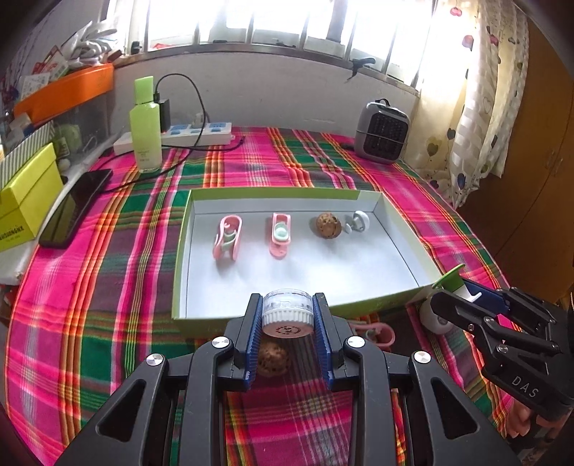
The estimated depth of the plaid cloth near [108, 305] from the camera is 0.15 metres.
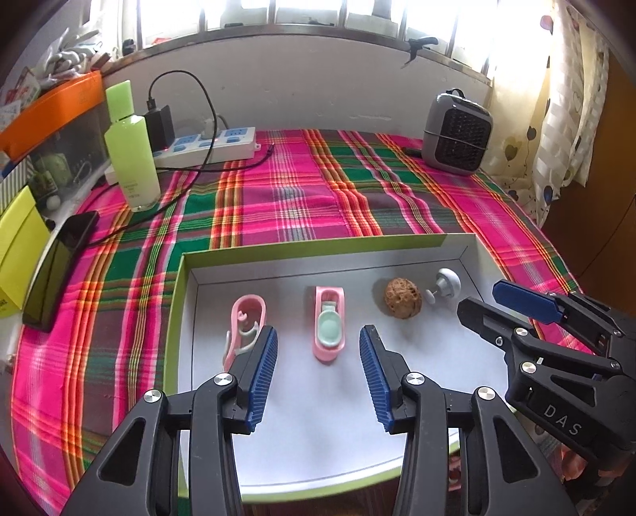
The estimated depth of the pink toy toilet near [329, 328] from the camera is 0.14 metres.
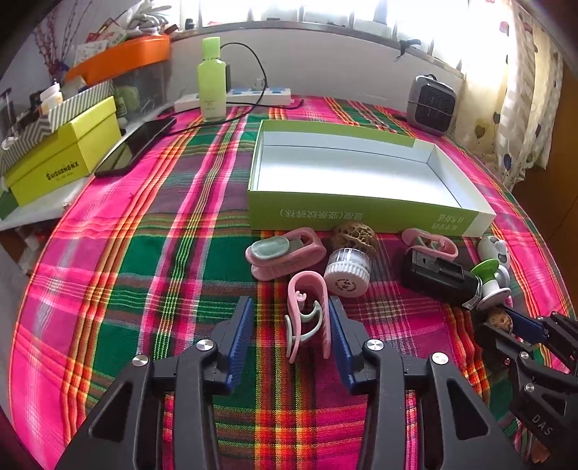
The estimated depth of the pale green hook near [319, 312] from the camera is 0.12 metres.
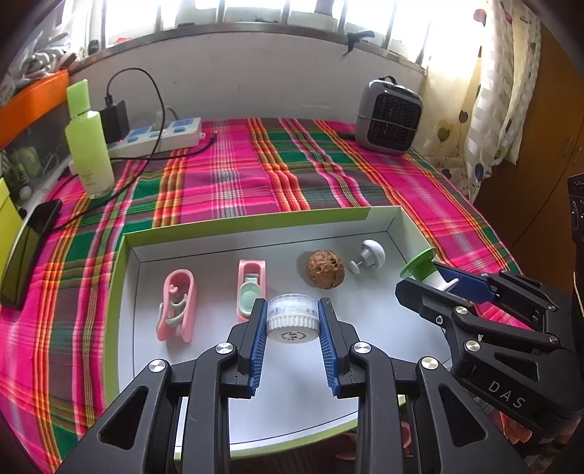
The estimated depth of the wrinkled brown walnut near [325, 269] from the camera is 0.15 metres.
